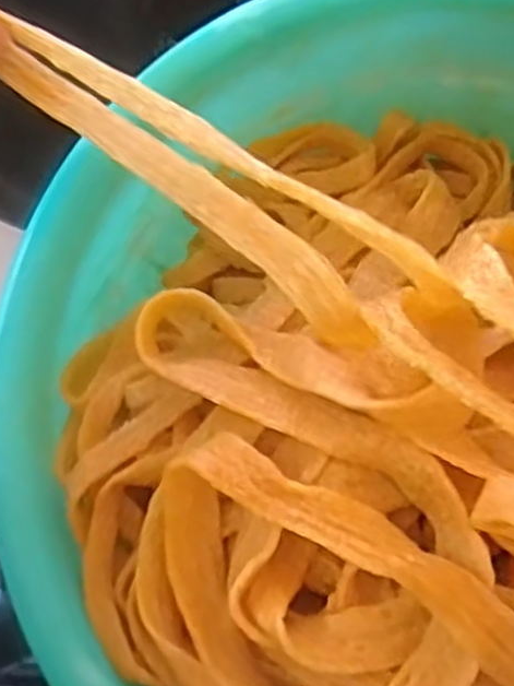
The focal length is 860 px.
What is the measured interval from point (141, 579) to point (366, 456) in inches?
4.51

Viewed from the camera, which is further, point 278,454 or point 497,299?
point 278,454

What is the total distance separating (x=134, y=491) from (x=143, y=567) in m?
0.04

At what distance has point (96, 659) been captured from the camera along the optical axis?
15.83 inches

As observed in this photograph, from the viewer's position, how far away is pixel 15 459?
1.364ft

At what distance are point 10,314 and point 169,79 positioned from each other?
14.1 centimetres

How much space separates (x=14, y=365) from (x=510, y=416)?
0.26 m

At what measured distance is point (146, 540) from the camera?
391mm

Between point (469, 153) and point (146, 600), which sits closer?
point (146, 600)

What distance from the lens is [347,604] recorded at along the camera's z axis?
36.5 cm

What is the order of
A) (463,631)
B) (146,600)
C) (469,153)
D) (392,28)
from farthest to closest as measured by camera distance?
(469,153), (392,28), (146,600), (463,631)

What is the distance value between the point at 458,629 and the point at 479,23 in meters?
0.29

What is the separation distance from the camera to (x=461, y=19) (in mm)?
438

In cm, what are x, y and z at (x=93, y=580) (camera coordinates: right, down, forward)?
(-7.6, 10.8, 40.9)

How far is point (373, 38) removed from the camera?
44.8 cm

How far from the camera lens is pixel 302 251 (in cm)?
27.2

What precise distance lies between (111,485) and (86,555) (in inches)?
1.33

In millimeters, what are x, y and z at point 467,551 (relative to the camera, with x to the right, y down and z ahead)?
(85, 84, 364)

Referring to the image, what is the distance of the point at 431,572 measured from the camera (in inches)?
13.85

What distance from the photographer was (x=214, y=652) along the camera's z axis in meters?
0.38

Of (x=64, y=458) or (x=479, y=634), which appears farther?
(x=64, y=458)

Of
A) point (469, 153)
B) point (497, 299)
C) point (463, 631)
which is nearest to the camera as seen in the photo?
point (497, 299)

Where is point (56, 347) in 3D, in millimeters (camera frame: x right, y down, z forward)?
(-101, 2, 434)
